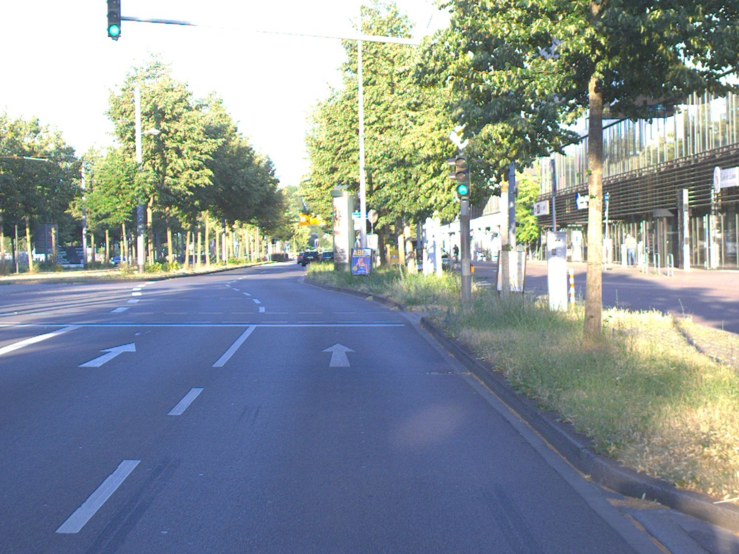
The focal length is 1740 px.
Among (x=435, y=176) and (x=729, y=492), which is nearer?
(x=729, y=492)

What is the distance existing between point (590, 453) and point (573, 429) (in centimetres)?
117

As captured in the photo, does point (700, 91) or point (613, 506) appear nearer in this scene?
point (613, 506)

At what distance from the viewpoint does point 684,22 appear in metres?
18.8

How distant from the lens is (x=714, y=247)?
252 ft

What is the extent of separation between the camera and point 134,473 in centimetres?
1121

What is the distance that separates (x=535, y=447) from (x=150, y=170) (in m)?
65.3

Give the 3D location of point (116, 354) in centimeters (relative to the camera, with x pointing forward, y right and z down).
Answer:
(2262, -329, 101)

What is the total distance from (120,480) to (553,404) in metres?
4.66

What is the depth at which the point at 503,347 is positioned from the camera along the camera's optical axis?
20.8 metres

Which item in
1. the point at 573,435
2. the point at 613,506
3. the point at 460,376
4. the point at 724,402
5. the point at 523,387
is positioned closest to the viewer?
the point at 613,506

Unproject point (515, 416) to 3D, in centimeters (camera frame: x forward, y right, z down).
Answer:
(1500, 126, 119)

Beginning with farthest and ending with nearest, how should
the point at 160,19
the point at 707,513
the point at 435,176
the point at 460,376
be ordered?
the point at 435,176 → the point at 160,19 → the point at 460,376 → the point at 707,513

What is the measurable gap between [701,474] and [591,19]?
35.1 ft

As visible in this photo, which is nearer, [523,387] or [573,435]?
[573,435]

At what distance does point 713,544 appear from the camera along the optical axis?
854cm

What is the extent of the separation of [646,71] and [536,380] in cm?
486

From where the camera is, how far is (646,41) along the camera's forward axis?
19.3m

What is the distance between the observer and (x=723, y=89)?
20074mm

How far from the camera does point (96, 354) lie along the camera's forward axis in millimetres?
22525

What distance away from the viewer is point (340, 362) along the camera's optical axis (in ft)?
68.7

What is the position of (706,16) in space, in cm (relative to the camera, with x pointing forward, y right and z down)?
(1935, 375, -287)

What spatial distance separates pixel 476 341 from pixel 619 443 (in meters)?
11.8
